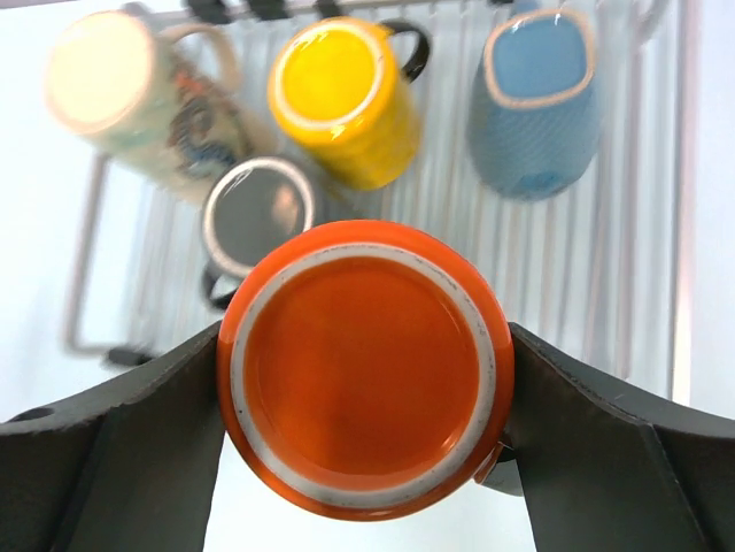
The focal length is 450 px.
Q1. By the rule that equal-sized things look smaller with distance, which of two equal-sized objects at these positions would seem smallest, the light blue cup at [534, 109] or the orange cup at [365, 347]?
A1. The light blue cup

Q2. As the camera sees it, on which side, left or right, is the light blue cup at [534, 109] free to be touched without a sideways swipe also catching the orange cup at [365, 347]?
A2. Right

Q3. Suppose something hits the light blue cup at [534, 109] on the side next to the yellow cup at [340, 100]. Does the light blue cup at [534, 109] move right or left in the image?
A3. Right

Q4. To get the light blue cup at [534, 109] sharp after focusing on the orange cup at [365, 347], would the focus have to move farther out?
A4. Yes

